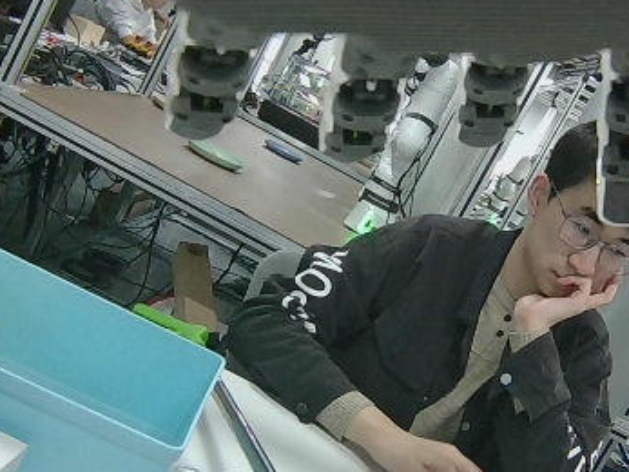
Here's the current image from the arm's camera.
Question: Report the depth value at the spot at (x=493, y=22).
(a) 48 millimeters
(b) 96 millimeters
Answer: b

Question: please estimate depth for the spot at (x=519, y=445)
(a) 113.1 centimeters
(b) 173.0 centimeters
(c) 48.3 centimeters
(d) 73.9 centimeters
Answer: a

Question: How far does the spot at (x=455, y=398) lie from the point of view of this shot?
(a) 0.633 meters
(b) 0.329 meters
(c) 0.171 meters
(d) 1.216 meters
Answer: d

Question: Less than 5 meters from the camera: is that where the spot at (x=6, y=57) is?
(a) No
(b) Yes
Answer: b

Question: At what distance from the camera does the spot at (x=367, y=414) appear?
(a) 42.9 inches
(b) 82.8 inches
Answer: a

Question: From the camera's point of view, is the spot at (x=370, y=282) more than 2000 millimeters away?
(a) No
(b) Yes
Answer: a

